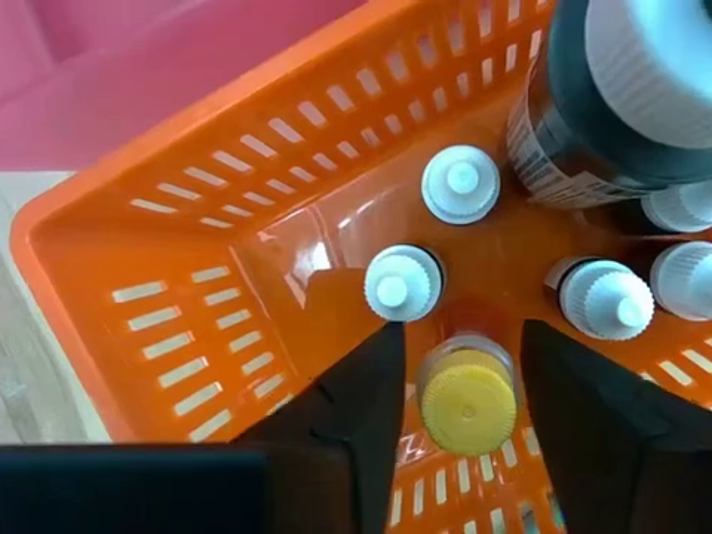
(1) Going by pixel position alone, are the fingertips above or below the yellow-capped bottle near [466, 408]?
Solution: Above
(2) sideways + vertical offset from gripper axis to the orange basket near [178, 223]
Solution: Left: 7.3 cm, up: 2.3 cm
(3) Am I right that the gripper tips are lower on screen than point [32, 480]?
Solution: No
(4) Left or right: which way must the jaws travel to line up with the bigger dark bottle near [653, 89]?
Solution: Right
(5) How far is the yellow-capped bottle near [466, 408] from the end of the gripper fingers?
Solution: 3.1 cm
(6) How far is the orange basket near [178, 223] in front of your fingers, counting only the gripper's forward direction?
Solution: 2.1 cm
